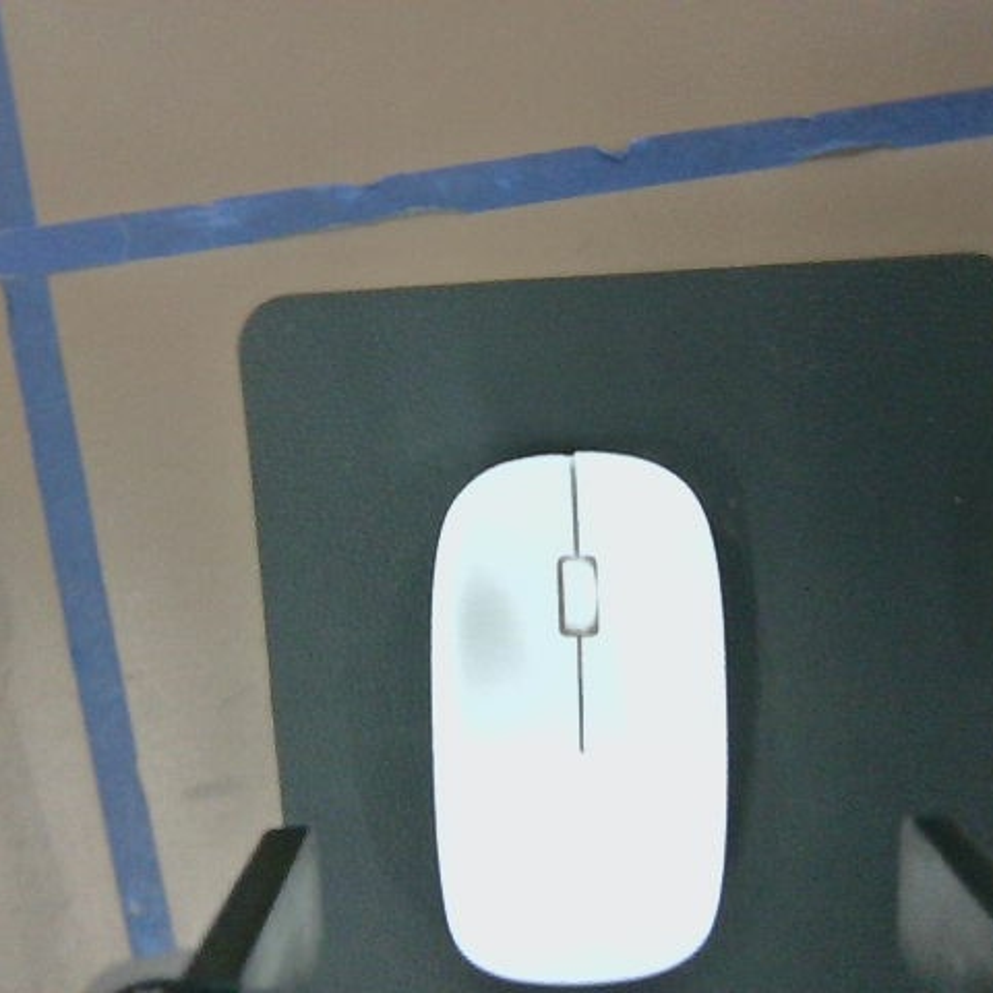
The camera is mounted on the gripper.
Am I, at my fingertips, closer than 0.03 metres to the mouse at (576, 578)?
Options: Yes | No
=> No
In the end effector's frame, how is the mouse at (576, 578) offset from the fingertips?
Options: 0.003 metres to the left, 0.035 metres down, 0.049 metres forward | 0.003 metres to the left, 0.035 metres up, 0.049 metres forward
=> 0.003 metres to the left, 0.035 metres up, 0.049 metres forward
